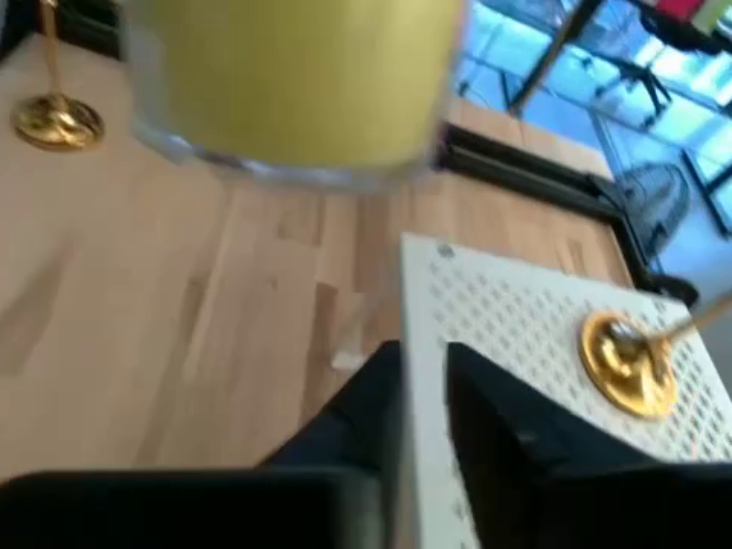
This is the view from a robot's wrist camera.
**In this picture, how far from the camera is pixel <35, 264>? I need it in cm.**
About 36.4 cm

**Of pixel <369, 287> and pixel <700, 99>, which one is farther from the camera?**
Pixel <700, 99>

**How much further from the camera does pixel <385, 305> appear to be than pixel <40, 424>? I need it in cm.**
About 15.0 cm

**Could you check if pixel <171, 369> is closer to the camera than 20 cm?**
Nope

